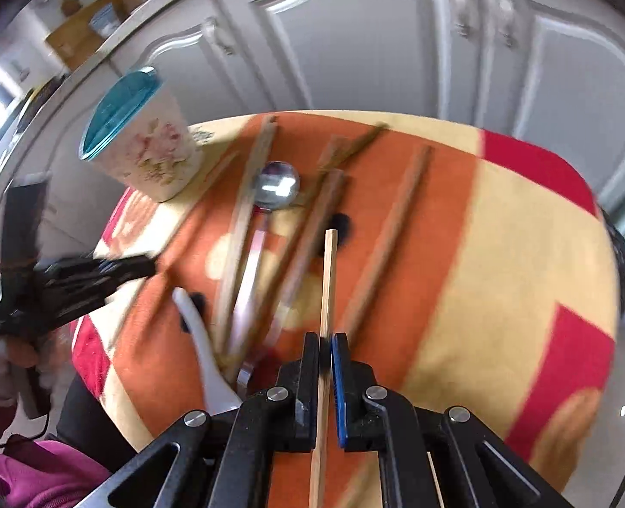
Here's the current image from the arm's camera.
Depth estimate for the spot at (x=221, y=361), please. In centimeters, please. 17.2 centimeters
How far is the spot at (x=495, y=297) from me, looking through this camera? In centimeters, please. 13.8 centimeters
What's the camera depth reading for the spot at (x=400, y=120)? In centimeters, please. 22.5 centimeters
How far apart are the spot at (x=221, y=361) and the spot at (x=440, y=266) in real space, point to point? In centimeters, please. 16.5 centimeters
